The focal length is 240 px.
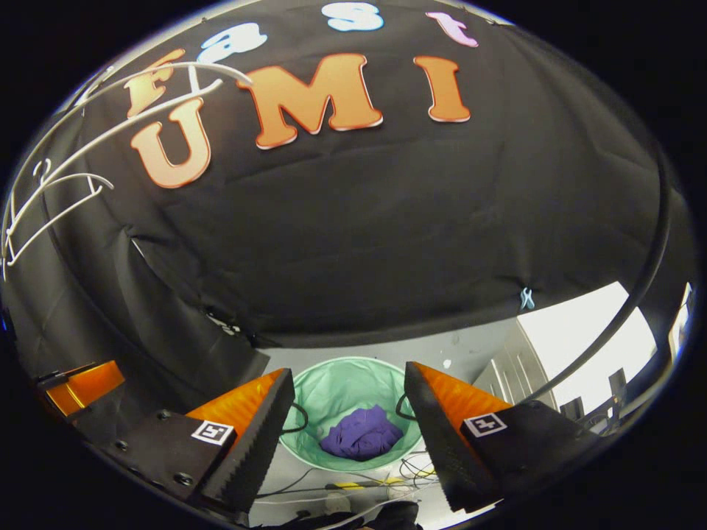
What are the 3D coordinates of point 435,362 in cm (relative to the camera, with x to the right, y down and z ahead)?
(44.6, 58.6, 110.8)

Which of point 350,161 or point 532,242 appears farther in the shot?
point 532,242

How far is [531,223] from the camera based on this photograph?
0.833 meters

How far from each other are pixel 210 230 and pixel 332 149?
1.782ft

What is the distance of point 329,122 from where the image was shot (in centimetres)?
56.7

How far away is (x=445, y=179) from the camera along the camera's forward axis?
2.337ft

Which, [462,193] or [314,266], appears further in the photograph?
[314,266]

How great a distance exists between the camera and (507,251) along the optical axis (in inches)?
36.45

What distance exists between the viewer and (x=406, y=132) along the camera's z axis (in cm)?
60.4

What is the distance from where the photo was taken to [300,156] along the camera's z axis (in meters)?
0.626

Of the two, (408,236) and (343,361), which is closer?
(343,361)

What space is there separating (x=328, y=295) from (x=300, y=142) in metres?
0.716

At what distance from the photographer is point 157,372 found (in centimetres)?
63.6

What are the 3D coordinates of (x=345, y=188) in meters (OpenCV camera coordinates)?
(-0.025, -0.278, 0.712)

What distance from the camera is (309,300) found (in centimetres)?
105.2

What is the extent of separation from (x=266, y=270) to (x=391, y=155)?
0.673 meters

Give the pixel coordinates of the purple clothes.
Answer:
(361, 433)

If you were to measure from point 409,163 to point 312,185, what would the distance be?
317mm

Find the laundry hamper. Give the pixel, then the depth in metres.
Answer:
(339, 383), 0.689 metres
